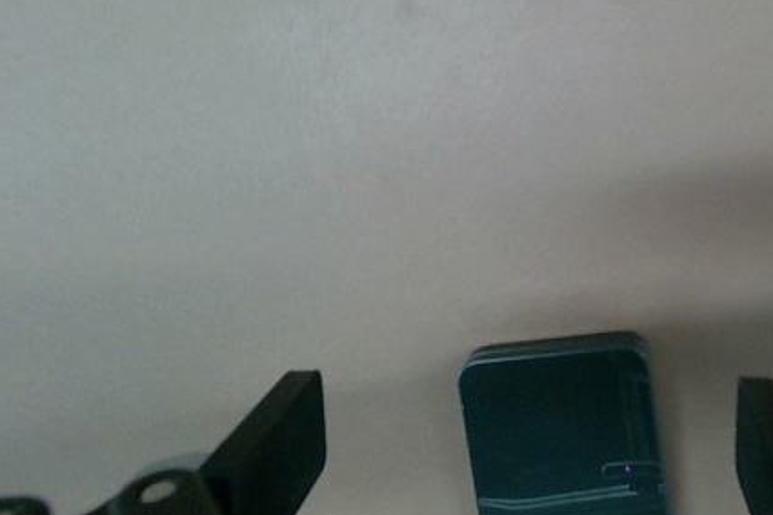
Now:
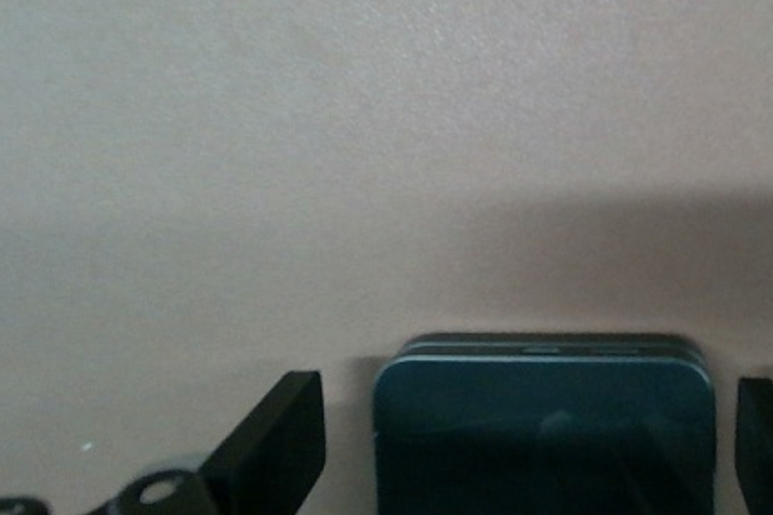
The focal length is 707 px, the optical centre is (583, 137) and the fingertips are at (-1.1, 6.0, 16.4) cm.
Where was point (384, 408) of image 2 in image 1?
[469, 403]
